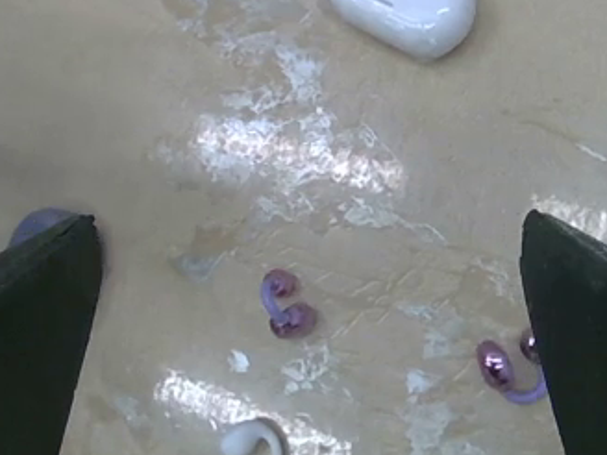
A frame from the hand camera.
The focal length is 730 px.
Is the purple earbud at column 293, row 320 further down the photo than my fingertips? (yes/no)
Yes.

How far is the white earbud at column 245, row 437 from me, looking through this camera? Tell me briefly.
I'd say 0.296 m.

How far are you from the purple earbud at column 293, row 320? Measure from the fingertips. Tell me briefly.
approx 0.153 m

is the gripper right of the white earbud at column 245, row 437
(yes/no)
Yes.

